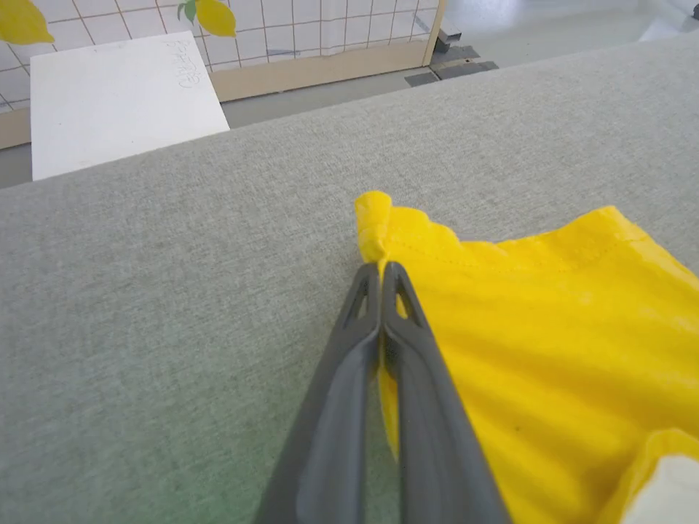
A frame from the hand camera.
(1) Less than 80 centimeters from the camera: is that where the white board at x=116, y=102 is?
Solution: Yes.
